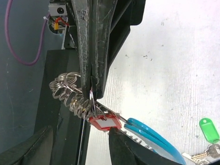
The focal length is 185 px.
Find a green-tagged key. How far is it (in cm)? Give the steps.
Pixel: (210, 130)
Edge pixels: (203, 118), (215, 143)
Span in pixels = sqrt((215 - 203)^2 + (143 - 118)^2) = 28 px
True span ≈ 5.0 cm
Distance from the camera = focal length * true span / span in pixels = 185 * 5.0 / 28 = 33.0 cm
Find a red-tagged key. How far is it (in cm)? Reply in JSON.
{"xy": [104, 123], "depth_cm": 13.3}
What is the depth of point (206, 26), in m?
0.381
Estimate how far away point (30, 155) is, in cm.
8.8
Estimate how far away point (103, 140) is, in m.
0.425
